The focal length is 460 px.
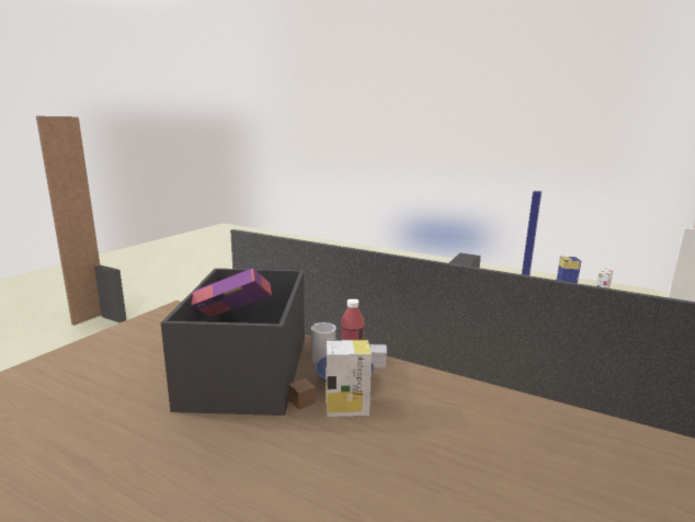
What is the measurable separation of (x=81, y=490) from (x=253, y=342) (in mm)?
393

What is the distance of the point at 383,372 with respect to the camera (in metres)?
1.21

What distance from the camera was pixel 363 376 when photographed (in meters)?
1.00

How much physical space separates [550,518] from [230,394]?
66.5 cm

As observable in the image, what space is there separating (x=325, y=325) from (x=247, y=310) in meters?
0.25

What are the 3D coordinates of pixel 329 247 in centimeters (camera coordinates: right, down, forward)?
(-6.7, -4.9, 167.4)

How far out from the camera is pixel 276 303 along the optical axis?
1.35 metres

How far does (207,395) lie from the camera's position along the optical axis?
1015mm

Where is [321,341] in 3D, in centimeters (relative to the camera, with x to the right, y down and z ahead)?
(-6.9, 21.7, 122.3)

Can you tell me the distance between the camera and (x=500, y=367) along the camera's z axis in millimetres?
1476

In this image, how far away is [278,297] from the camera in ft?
4.40

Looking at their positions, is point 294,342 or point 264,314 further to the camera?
point 264,314

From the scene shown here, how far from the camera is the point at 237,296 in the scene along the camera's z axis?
3.716ft

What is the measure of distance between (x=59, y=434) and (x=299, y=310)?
600 mm

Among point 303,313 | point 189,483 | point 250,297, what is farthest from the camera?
point 303,313

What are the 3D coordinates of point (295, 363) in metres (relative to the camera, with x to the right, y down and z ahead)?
(-0.136, 0.267, 1.185)

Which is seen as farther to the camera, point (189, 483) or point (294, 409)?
point (294, 409)

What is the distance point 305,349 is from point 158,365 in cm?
39.8

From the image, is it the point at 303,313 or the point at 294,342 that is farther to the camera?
the point at 303,313

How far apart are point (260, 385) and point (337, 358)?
183 millimetres

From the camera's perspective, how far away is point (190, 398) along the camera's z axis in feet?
3.34

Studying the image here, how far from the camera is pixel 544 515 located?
2.541 ft

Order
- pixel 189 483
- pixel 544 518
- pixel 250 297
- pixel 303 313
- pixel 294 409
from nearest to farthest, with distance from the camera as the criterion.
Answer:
pixel 544 518 → pixel 189 483 → pixel 294 409 → pixel 250 297 → pixel 303 313
